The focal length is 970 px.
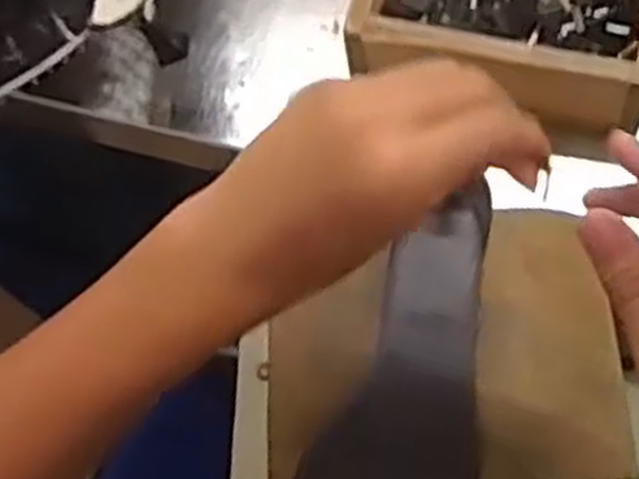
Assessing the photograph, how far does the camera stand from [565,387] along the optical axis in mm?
494

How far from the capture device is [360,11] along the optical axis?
1.848 feet

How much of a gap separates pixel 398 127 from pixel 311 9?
322mm

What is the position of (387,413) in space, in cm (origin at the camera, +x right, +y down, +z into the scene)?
(3.6, 8.9, 50.0)

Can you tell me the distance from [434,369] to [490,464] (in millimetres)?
55

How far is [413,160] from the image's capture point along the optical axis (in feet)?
1.096

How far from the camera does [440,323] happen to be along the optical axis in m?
0.505

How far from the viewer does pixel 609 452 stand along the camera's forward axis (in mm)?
482

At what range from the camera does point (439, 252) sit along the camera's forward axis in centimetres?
51.6

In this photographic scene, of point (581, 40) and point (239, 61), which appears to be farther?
point (239, 61)

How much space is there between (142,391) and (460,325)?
182mm

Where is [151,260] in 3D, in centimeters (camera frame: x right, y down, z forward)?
(-6.4, 0.8, 38.8)

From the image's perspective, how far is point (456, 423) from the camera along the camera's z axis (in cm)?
49.3

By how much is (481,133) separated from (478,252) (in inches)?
7.15

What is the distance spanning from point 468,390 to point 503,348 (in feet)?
0.099

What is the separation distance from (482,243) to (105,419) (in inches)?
8.85

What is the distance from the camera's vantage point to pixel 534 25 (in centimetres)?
57.3

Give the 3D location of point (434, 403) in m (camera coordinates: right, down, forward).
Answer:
(0.060, 0.083, 0.496)

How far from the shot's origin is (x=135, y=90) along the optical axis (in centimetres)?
63.0
